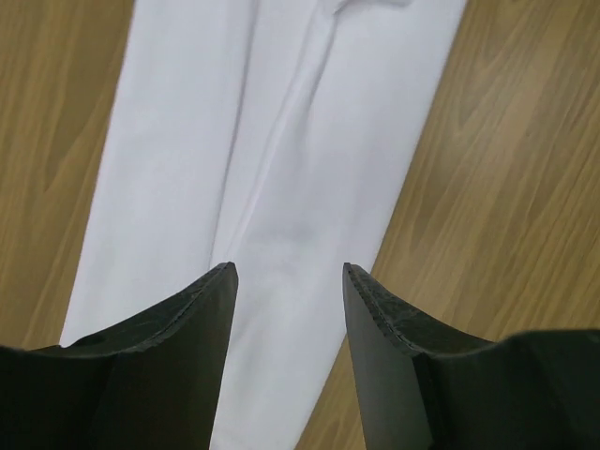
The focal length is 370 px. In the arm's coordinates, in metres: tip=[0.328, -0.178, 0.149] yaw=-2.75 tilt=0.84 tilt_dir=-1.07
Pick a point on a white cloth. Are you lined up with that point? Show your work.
White cloth: at (267, 121)
Where the gripper would land, going straight down: (315, 242)
Error right in the image ~ -0.035 m
Error up in the image ~ 0.091 m
Image right, in the arm's axes = (cos(yaw), sin(yaw)) = (cos(-2.75), sin(-2.75)) = (-0.924, -0.382)
Image up, in the arm's axes = (-sin(yaw), cos(yaw)) = (0.382, -0.924)
Move = error right * image right + error up * image up = -0.035 * (-0.924, -0.382) + 0.091 * (0.382, -0.924) = (0.067, -0.071) m
Goal = tip + move = (0.328, -0.178) + (0.067, -0.071) = (0.395, -0.249) m
Length of the move = sqrt(0.067**2 + (-0.071)**2) = 0.098 m
Lined up (within 0.02 m)? 0.098 >= 0.02, so no
